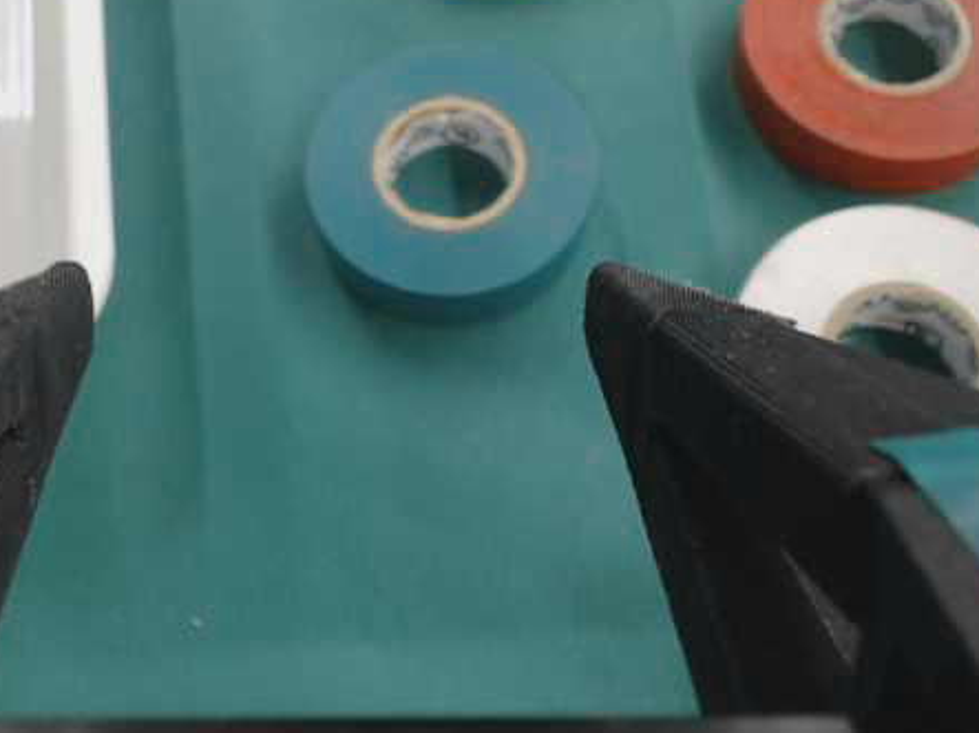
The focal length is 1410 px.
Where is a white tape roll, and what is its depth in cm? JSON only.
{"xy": [916, 272], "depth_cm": 31.9}
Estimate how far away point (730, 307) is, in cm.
14.0
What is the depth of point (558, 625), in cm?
31.0
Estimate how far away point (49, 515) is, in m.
0.332
